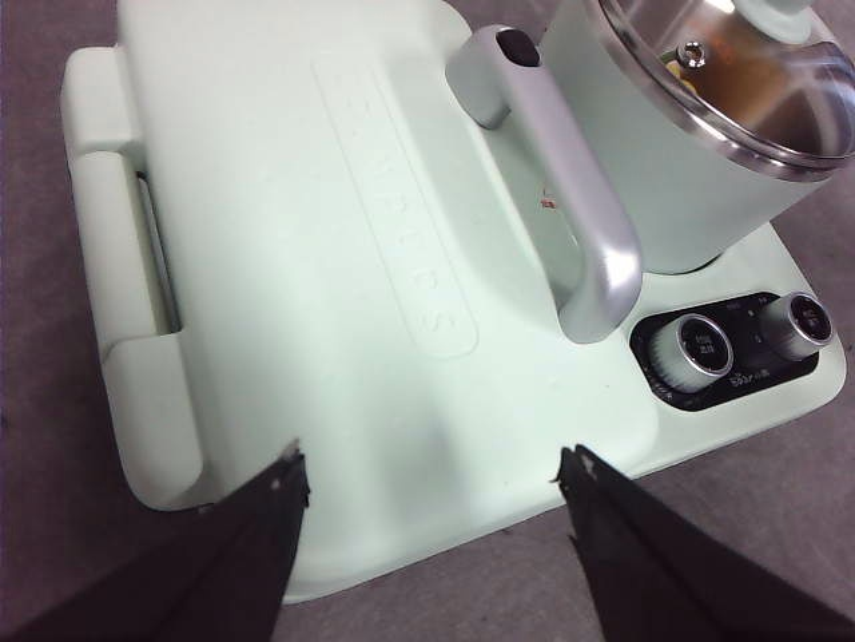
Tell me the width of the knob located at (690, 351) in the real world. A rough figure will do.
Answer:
Approx. 37 mm
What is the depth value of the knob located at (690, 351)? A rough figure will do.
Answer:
Approx. 280 mm
